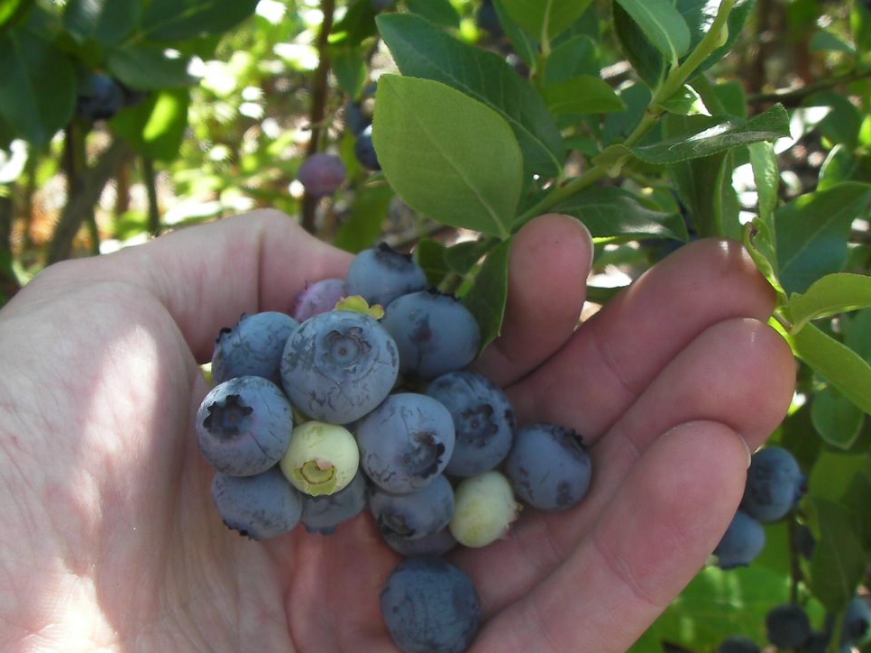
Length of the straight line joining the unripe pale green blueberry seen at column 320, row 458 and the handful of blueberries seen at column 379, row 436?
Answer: 0.9 centimetres
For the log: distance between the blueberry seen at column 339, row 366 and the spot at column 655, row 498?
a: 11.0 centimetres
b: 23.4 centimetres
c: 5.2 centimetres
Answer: c
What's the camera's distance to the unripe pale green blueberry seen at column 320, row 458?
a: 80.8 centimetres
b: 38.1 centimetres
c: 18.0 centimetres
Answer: c
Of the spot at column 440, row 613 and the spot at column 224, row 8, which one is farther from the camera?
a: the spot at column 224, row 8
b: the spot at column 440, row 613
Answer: a
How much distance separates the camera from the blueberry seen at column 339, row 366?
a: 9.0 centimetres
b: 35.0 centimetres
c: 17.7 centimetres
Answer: c
